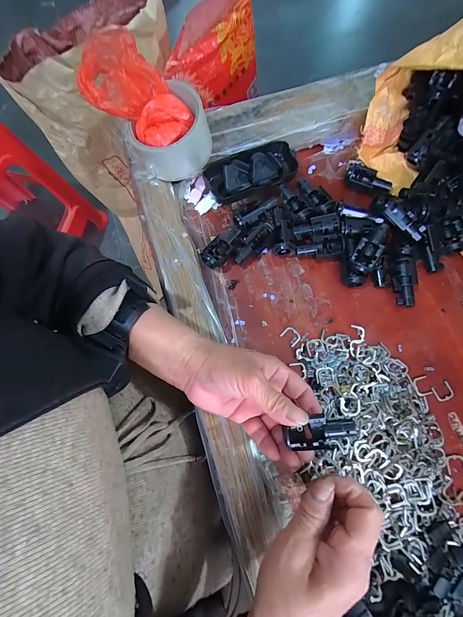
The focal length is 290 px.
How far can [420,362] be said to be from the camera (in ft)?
1.008

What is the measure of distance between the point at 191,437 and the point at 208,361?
12.1 centimetres

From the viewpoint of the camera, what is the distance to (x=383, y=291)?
0.328 metres

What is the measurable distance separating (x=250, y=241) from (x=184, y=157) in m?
0.116

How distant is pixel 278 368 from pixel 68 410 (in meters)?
0.158

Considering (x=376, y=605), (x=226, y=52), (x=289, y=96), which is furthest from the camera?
(x=226, y=52)

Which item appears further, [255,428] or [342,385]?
[342,385]

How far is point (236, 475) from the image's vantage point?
26.7cm

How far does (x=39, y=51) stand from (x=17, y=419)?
2.768ft

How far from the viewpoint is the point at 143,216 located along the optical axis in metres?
0.352

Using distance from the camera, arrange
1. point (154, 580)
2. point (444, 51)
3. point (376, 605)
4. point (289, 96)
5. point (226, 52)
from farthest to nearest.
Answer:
1. point (226, 52)
2. point (289, 96)
3. point (444, 51)
4. point (376, 605)
5. point (154, 580)

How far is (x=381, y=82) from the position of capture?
0.330m

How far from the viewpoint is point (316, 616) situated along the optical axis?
0.168m

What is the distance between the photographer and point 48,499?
5.40 inches

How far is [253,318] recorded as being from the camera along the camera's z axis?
322 mm

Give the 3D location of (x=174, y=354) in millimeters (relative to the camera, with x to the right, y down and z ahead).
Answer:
(-47, 38, 242)

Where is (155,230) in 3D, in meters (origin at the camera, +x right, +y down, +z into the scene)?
(-0.088, -0.090, 0.338)

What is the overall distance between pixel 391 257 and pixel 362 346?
0.104 m

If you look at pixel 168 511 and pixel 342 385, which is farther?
pixel 342 385

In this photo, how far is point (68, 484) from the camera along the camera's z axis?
0.146 m

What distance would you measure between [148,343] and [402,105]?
40.3cm

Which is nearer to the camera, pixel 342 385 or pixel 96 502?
pixel 96 502

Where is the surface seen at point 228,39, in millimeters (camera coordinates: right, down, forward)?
(-5, -506, 547)
